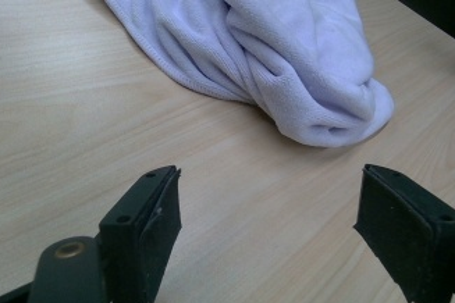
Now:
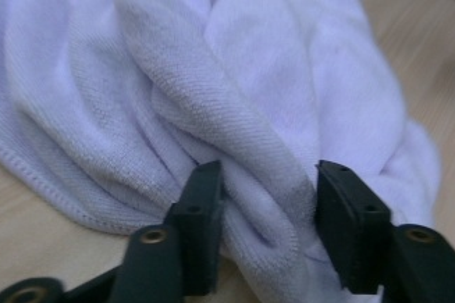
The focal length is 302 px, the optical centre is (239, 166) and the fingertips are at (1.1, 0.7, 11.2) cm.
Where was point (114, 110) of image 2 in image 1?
[207, 25]
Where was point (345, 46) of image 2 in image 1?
[339, 30]
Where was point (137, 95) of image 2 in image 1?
[218, 22]
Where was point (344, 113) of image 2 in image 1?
[331, 58]
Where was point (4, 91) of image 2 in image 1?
[148, 14]
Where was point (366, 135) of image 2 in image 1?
[341, 68]
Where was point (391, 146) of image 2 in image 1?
[358, 80]
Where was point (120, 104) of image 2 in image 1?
[209, 24]
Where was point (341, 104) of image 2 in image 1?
[330, 54]
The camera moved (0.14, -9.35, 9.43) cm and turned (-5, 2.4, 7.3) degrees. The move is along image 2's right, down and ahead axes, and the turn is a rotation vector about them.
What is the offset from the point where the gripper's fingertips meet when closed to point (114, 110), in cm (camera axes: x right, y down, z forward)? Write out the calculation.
In image 1: (207, 25)
Lens distortion: small
Without the rotation = (207, 25) rotated by (5, -2.4, -7.3) degrees = (172, -3)
Shift in y = -3 - 110 = -113 px
Pixels from centre = -3 - 166 = -169 px
Depth = (focal length * move down - pixels from centre * move ahead) / shift = (302 * (-9.35) - (-169) * 9.43) / (-113) = (-2823.7 - (-1593.67)) / (-113) = -1230.03 / (-113) = 10.9 cm
Right of the camera = (x - centre x) * depth / focal length = (114 - 239) * 10.9 / 302 = -4.5 cm
Down from the camera = (y - centre y) * depth / focal length = (110 - 166) * 10.9 / 302 = -2.0 cm
From the fingertips = (right, down, depth) - fingertips = (-4.5, -2.0, 10.9) - (1.1, 0.7, 11.2) = (-5.6, -2.7, -0.3) cm
Would the fingertips close on that exact spot? no
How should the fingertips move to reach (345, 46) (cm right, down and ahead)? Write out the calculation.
In image 1: (339, 30)
Lens distortion: small
Without the rotation = (339, 30) rotated by (5, -2.4, -7.3) degrees = (309, -13)
Shift in y = -13 - 46 = -59 px
Pixels from centre = -13 - 166 = -179 px
Depth = (focal length * move down - pixels from centre * move ahead) / shift = (302 * (-9.35) - (-179) * 9.43) / (-59) = (-2823.7 - (-1687.97)) / (-59) = -1135.73 / (-59) = 19.2 cm
Right of the camera = (x - centre x) * depth / focal length = (345 - 239) * 19.2 / 302 = 6.7 cm
Down from the camera = (y - centre y) * depth / focal length = (46 - 166) * 19.2 / 302 = -7.6 cm
From the fingertips = (right, down, depth) - fingertips = (6.7, -7.6, 19.2) - (1.1, 0.7, 11.2) = (5.6, -8.3, 8.0) cm
Would the fingertips close on that exact spot? no
